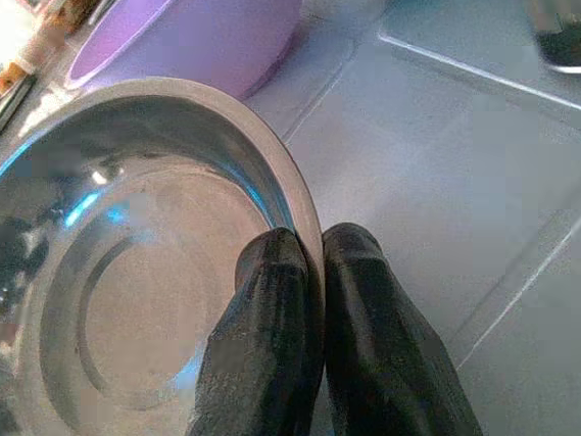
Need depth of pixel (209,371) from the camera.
62 mm
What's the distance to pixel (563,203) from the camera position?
107 mm
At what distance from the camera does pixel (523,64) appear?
133 mm
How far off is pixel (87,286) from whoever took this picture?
147 mm
